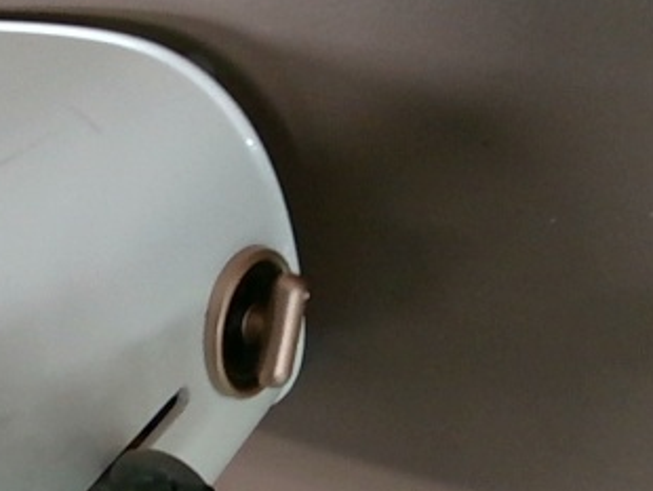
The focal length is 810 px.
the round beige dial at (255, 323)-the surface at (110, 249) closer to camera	The surface at (110, 249)
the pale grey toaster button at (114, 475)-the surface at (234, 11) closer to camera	The pale grey toaster button at (114, 475)
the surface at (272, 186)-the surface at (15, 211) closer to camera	The surface at (15, 211)
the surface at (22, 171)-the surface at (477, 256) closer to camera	The surface at (22, 171)
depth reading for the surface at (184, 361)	18.7 centimeters
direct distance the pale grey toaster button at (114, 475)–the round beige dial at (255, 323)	5.7 centimeters
